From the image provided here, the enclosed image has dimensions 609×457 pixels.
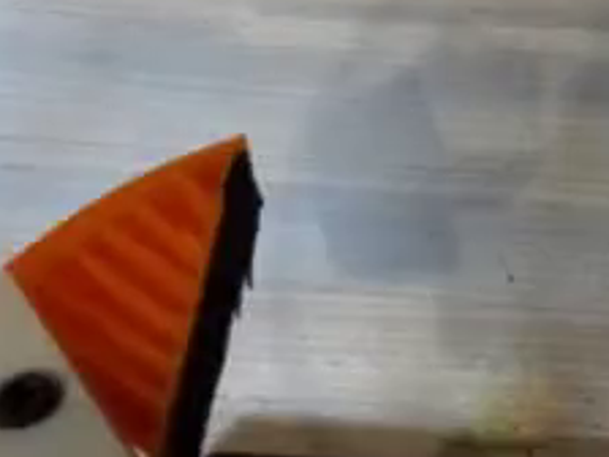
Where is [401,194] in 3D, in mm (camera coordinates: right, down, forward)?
(33, -11, 333)

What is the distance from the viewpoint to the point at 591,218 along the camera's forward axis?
324 mm

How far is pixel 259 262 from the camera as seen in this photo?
34.7 cm

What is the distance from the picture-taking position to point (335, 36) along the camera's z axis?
1.067 ft

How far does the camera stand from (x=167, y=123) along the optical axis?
1.118ft

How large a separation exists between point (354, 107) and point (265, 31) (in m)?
0.04

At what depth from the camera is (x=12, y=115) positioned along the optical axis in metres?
0.35

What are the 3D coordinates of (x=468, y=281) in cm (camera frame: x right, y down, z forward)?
(5.6, 1.8, 33.6)

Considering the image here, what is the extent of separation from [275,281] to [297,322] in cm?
1.6

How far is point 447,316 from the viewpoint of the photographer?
340 millimetres

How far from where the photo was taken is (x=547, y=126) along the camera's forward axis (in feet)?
1.05

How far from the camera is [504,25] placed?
12.41 inches

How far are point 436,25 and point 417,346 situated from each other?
0.360 feet

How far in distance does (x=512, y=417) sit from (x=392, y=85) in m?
0.12

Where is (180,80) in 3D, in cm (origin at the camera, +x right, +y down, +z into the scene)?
(-4.0, -5.0, 33.7)

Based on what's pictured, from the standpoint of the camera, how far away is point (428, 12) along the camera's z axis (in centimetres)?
31.8

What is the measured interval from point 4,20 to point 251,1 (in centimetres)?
8.3
